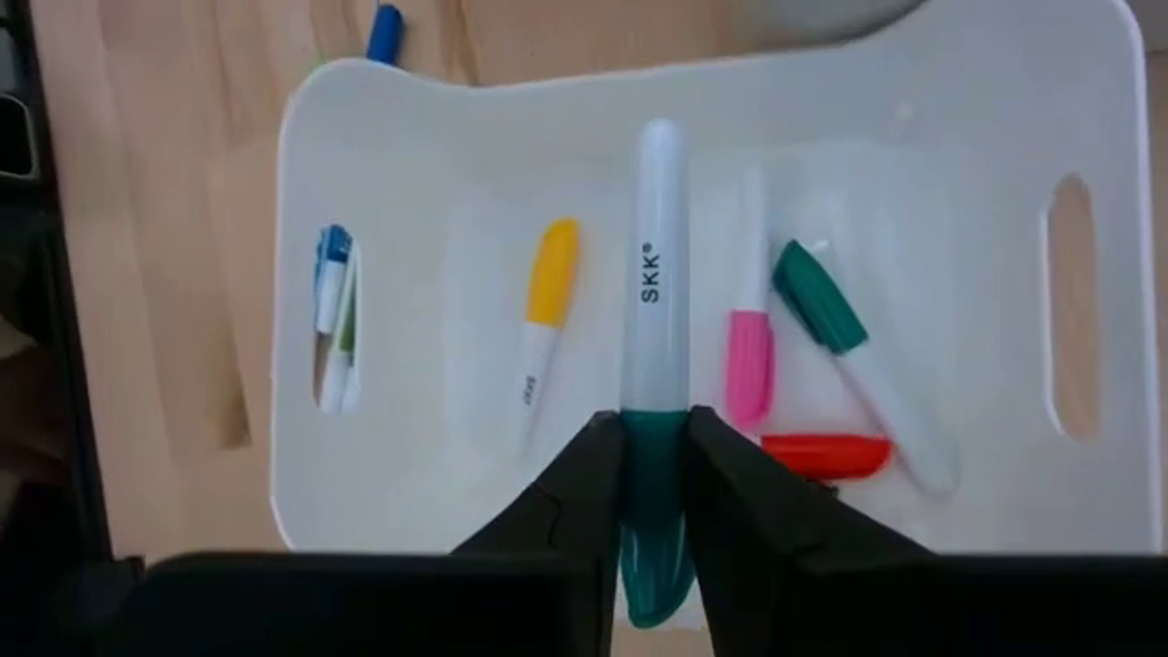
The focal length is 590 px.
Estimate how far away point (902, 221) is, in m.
0.19
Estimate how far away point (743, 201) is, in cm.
20.5
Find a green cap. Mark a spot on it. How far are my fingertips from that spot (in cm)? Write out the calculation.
Where the fingertips would meet: pixel (643, 434), depth ≈ 10.9 cm
Green cap: pixel (805, 285), depth ≈ 19.0 cm
Forward = object depth - fingertip depth = 19.0 - 10.9 = 8.1 cm
Right of the fingertips ≈ 6.0 cm
Down from the fingertips ≈ -3.4 cm
Straight-line distance = √(forward² + right² + down²) = √(8.1² + 6.0² + (-3.4)²) = 10.6 cm
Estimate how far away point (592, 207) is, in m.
0.22
